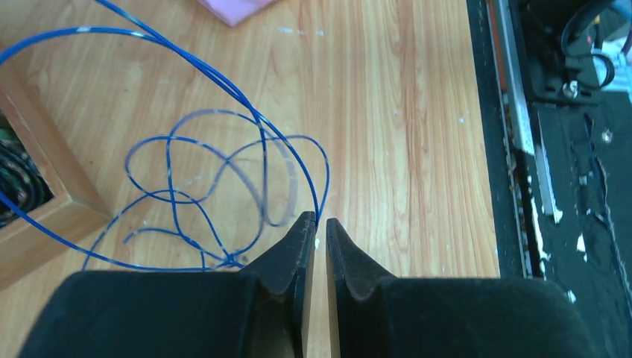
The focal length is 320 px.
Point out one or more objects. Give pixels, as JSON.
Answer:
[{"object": "loose cable", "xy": [250, 110]}]

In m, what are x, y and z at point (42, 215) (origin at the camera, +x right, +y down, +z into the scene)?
(-0.150, 0.018, 0.170)

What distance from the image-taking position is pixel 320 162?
0.821 ft

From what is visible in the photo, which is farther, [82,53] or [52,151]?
[82,53]

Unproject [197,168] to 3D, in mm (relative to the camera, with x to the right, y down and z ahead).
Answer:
(-92, -10, 238)

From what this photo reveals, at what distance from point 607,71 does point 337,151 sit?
10.86 inches

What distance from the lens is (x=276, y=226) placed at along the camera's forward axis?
0.231 m

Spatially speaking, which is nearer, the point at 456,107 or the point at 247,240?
the point at 247,240

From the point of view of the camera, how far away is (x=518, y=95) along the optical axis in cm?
29.7

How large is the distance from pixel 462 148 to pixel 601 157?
126 millimetres

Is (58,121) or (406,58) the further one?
(406,58)

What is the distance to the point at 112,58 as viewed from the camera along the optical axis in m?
0.260

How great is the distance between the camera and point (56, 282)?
0.665 feet

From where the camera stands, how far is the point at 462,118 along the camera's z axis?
0.914 feet

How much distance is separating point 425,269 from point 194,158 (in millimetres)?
188

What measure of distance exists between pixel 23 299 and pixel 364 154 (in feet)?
0.808

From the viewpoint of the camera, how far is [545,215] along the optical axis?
25.8 centimetres

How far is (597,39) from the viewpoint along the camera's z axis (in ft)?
1.065
